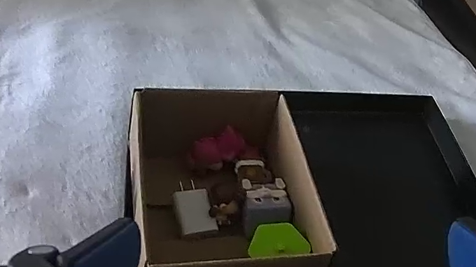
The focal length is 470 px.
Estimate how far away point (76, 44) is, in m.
0.66
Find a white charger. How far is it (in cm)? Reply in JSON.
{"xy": [193, 215], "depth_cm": 42.4}
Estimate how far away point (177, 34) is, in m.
0.72
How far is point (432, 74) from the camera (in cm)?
75.2
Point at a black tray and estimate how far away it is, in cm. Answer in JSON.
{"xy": [385, 155], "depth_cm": 58.0}
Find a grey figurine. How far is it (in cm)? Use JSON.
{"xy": [266, 203], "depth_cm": 42.7}
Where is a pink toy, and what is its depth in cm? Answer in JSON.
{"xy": [217, 143], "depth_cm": 47.1}
